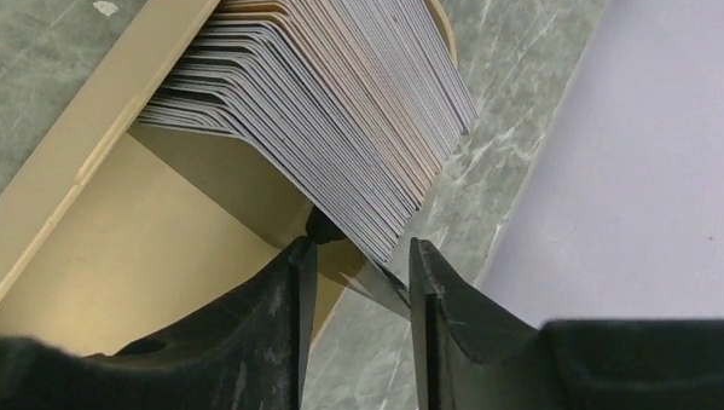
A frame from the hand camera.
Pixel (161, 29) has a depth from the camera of 12.8 centimeters.
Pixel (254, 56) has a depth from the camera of 11.6 centimeters.
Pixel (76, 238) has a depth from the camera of 16.1 centimeters.
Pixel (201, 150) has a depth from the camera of 17.0 centimeters.
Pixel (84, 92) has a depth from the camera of 14.2 centimeters.
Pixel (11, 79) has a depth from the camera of 14.0 centimeters.
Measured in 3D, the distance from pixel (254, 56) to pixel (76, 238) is 8.8 centimeters.
